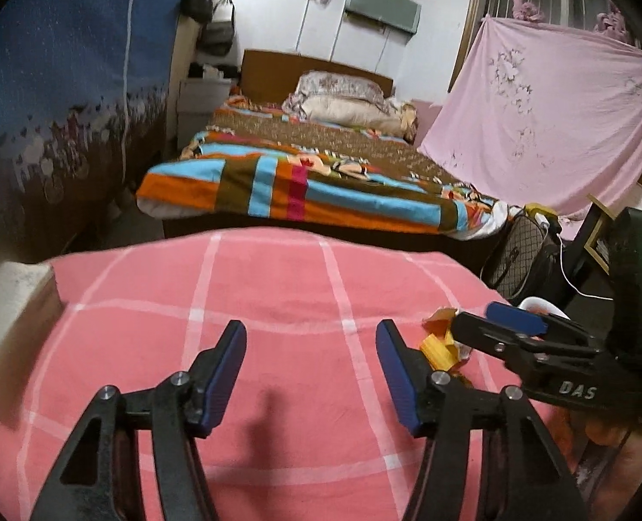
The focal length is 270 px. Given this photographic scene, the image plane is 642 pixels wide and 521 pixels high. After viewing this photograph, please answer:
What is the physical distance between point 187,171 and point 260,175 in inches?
6.44

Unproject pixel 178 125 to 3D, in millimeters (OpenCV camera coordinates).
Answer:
(-1101, -1063, 1663)

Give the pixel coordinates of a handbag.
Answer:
(516, 254)

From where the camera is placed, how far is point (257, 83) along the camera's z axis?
1.902 m

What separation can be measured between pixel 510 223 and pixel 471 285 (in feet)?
2.471

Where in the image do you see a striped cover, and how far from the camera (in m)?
(305, 180), 0.587 m

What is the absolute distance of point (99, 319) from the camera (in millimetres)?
131

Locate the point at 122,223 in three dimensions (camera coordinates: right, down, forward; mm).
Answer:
(-902, -171, 955)

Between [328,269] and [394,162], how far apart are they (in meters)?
1.124

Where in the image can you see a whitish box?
(7,314)

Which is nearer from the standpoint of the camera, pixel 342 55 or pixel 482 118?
pixel 482 118

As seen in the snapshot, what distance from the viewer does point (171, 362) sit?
0.128 metres

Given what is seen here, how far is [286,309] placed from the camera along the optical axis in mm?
187

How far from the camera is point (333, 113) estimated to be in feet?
5.613

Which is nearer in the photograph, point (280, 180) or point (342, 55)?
point (280, 180)

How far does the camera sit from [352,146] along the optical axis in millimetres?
1245

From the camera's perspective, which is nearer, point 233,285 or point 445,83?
point 233,285

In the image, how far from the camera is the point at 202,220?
0.533 metres

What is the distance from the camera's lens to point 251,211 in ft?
1.811

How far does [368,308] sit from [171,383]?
6.18 inches

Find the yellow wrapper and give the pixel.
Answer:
(440, 352)
